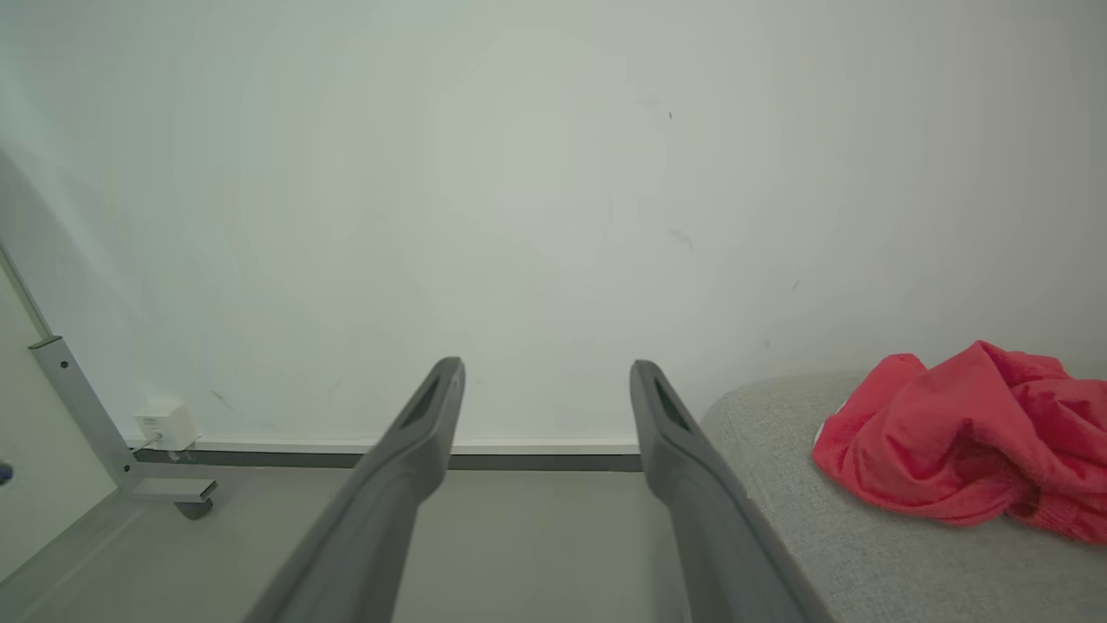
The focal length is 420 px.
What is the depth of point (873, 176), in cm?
51.7
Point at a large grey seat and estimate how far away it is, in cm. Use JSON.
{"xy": [905, 569], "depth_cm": 22.4}
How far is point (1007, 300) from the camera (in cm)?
56.3
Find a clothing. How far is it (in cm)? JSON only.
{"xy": [963, 442], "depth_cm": 23.1}
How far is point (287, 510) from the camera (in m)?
0.710
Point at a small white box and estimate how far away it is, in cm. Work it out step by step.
Position in the image: (163, 418)
Endpoints: (158, 405), (177, 450)
Apparent span = √((177 − 158)² + (450 − 405)²) = 49 px
Actual span ≈ 9.1 cm
Distance from the camera = focal length × actual span / apparent span = 420 × 9.1 / 49 = 78.0 cm
